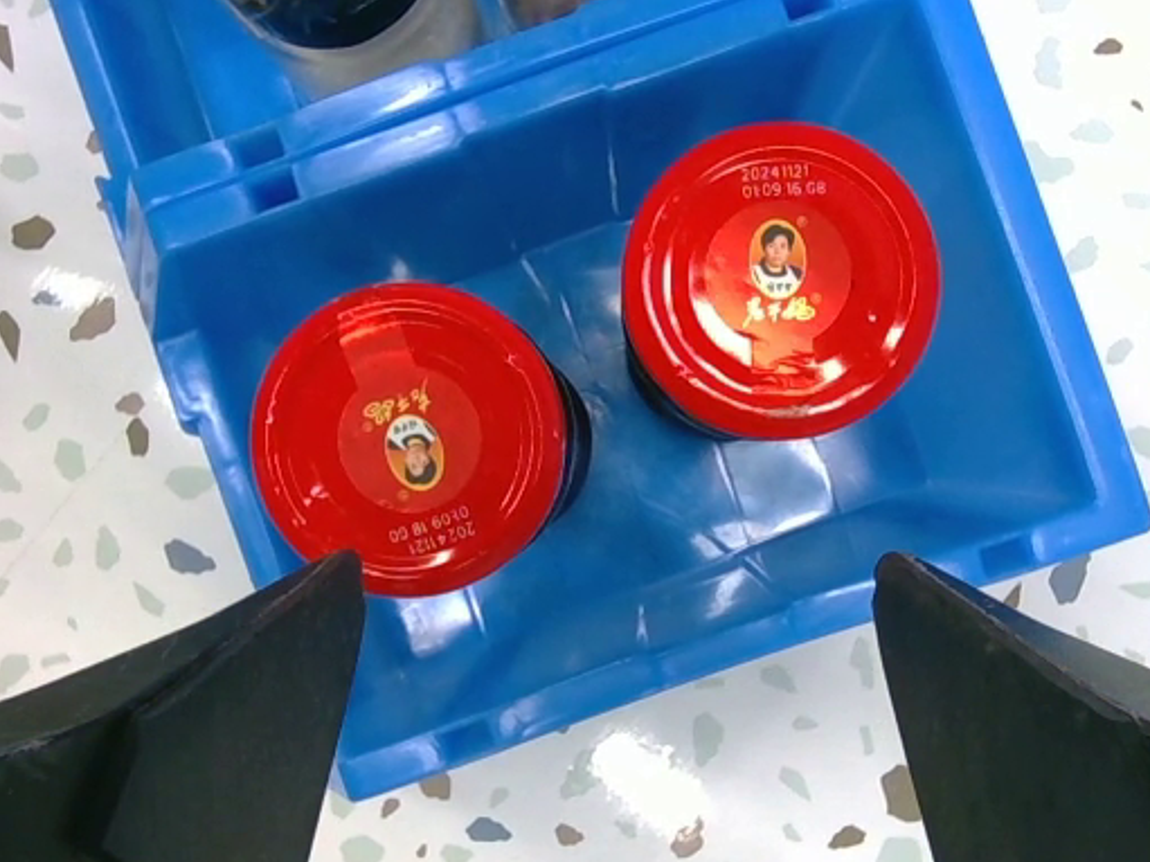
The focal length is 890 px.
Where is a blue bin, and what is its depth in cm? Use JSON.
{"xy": [701, 557], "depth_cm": 31.6}
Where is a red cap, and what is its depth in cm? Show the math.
Position in the image: (779, 268)
Edge pixels: (626, 281), (939, 281)
Span in pixels = 939 - 626 = 313 px
Physical span ≈ 6.4 cm
Depth = focal length · physical span / span in pixels = 890 · 6.4 / 313 = 18.2 cm
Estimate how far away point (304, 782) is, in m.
0.12
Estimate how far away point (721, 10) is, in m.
0.21
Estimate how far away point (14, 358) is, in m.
0.32
